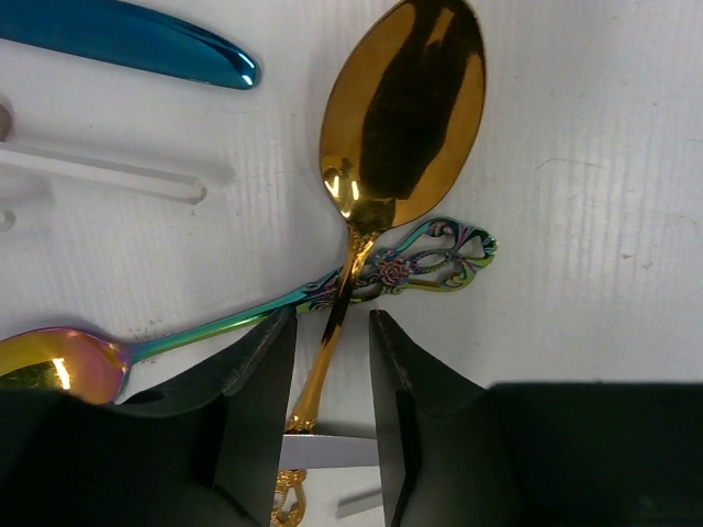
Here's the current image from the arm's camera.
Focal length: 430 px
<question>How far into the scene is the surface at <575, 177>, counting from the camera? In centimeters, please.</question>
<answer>Approximately 13.1 centimeters.</answer>
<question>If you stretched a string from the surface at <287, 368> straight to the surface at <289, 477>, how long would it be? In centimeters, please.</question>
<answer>Approximately 5.7 centimeters.</answer>
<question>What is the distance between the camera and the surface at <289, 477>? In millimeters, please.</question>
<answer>Looks like 171 millimeters.</answer>
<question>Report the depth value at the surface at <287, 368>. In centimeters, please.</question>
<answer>The surface at <287, 368> sits about 14.5 centimeters away.</answer>
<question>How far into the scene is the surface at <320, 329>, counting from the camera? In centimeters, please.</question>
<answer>The depth is 15.1 centimeters.</answer>
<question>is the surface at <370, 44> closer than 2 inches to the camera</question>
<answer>No</answer>
